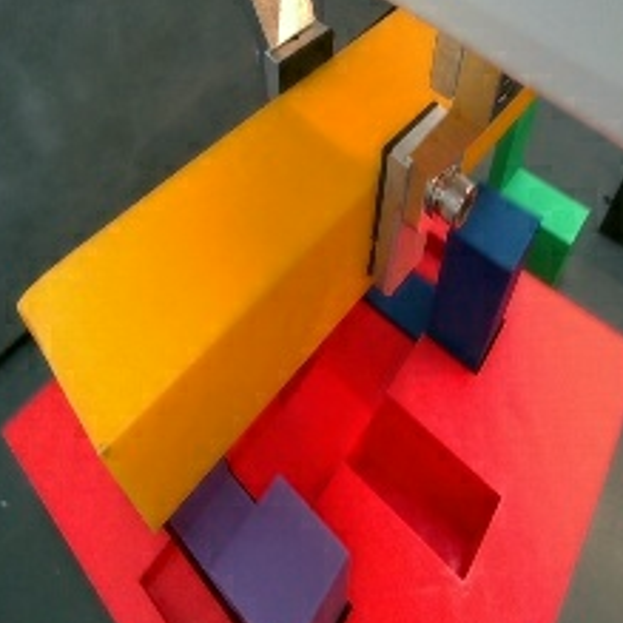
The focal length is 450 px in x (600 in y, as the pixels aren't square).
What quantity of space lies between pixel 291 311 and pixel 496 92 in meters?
0.06

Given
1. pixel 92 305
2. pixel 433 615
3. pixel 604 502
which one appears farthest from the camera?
pixel 604 502

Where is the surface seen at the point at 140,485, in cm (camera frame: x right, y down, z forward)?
(-3.5, 2.7, 9.2)

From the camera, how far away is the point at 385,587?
180 mm

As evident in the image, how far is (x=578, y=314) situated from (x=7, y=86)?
37.4 centimetres

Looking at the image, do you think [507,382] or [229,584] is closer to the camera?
[229,584]

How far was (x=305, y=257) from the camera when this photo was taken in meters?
0.10

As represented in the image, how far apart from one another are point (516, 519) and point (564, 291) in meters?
0.17

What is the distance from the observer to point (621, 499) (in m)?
0.24

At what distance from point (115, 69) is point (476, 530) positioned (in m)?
0.34

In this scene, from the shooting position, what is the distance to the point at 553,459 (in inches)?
7.91

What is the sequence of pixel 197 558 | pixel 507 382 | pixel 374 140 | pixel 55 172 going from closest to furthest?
pixel 374 140 < pixel 197 558 < pixel 507 382 < pixel 55 172

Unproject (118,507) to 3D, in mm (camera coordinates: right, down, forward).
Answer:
(-86, 66, 199)

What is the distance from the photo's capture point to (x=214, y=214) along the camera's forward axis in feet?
0.35

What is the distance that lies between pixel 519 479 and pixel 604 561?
0.262ft

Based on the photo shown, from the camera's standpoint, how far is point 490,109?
96 mm

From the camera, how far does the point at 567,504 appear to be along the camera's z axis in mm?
191

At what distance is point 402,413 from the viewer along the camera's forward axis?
21.8 cm

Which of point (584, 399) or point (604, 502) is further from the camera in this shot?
point (604, 502)

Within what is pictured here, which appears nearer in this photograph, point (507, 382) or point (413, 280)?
point (507, 382)

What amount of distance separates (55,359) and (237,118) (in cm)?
33.4

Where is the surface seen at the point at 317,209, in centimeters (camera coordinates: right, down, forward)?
(0.1, -1.8, 10.7)

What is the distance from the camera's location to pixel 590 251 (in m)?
0.33
